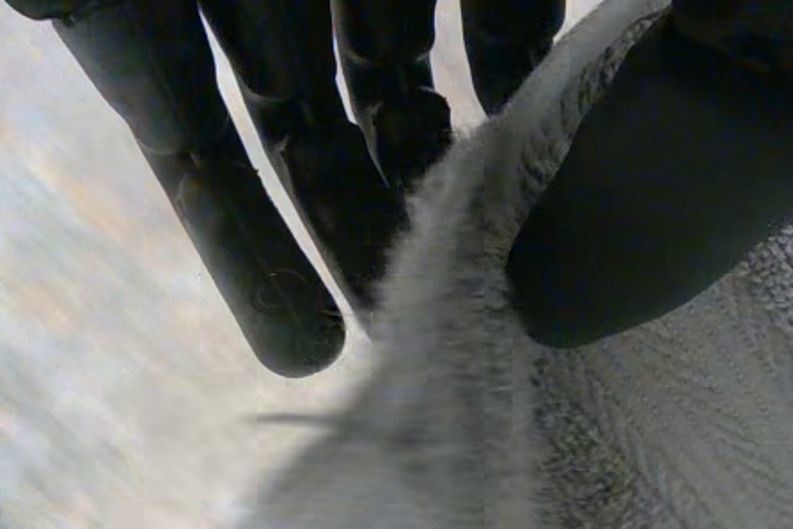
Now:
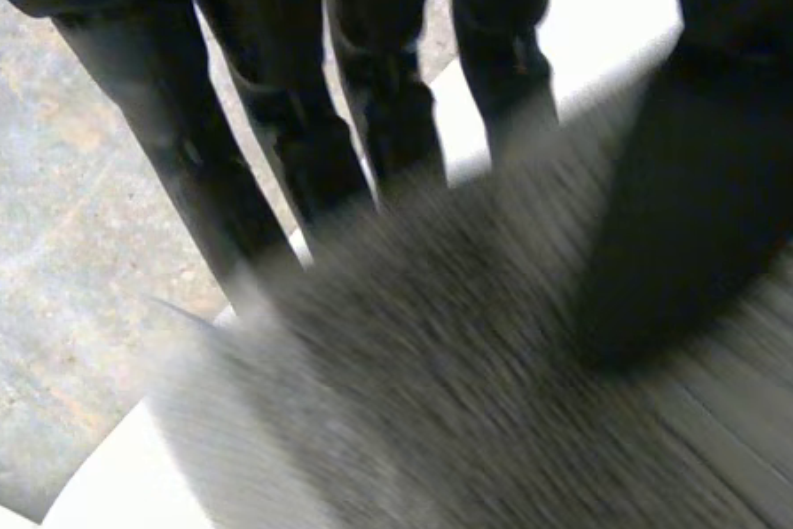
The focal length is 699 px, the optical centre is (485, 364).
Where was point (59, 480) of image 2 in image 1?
out of view
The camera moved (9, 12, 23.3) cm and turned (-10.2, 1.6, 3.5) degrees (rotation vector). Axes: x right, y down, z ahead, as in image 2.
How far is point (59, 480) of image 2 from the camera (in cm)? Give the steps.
In image 1: out of view, so can't triangulate
Depth: about 53.3 cm
